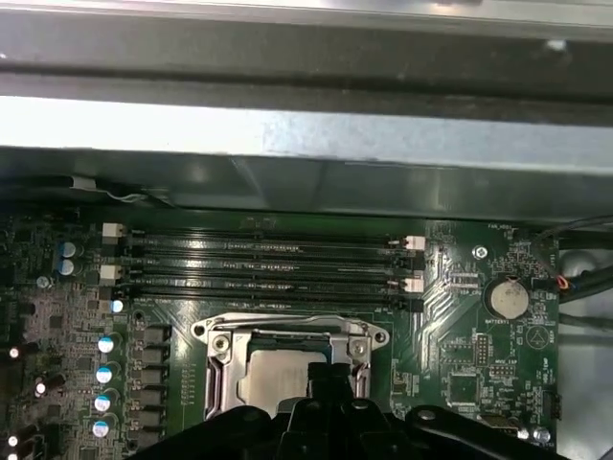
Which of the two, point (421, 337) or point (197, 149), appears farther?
point (421, 337)

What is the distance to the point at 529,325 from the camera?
0.659 feet

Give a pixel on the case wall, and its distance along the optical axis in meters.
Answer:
[286,144], 0.052 meters

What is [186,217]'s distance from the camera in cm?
19.9

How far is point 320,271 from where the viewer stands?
19.8 cm

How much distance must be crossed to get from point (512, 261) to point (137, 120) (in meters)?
0.204

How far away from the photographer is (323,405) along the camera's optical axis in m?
0.114

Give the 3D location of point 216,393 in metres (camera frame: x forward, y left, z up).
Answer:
(0.191, 0.044, -0.080)

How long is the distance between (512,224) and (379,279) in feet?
0.254

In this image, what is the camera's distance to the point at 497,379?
0.199 meters

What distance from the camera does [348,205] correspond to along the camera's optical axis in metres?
0.172

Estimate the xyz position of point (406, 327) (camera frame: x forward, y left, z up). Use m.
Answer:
(0.199, -0.054, -0.049)

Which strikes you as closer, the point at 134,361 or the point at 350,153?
the point at 350,153

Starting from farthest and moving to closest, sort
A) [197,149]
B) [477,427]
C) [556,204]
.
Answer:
1. [556,204]
2. [477,427]
3. [197,149]

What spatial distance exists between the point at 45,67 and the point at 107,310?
17.0 centimetres

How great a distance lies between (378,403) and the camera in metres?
0.197

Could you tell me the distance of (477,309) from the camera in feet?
0.658

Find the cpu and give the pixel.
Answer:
[267,378]

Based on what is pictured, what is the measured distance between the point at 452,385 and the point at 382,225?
9.2cm
